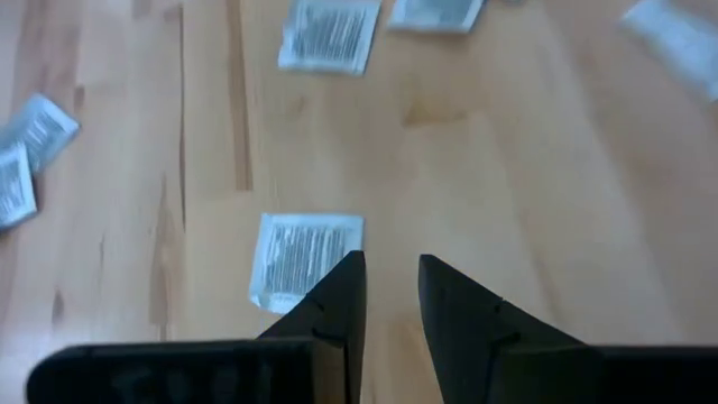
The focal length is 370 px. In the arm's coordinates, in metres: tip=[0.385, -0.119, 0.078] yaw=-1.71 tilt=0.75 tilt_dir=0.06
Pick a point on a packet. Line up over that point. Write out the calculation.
Packet: pixel (305, 260)
Going straight down, the gripper lands at: (410, 297)
Offset right in the image ≈ -0.051 m
Offset up in the image ≈ 0.019 m
Image right, in the arm's axes = (cos(yaw), sin(yaw)) = (cos(-1.71), sin(-1.71)) = (-0.139, -0.990)
Image up, in the arm's axes = (-sin(yaw), cos(yaw)) = (0.990, -0.139)
Move = offset right × image right + offset up × image up = -0.051 × (-0.139, -0.990) + 0.019 × (0.990, -0.139) = (0.026, 0.048) m
New position = tip + move = (0.385, -0.119) + (0.026, 0.048) = (0.411, -0.071) m
Length of the move = √(0.026² + 0.048²) = 0.055 m
Lined up already (within 0.02 m)? 0.055 ≥ 0.02, so no
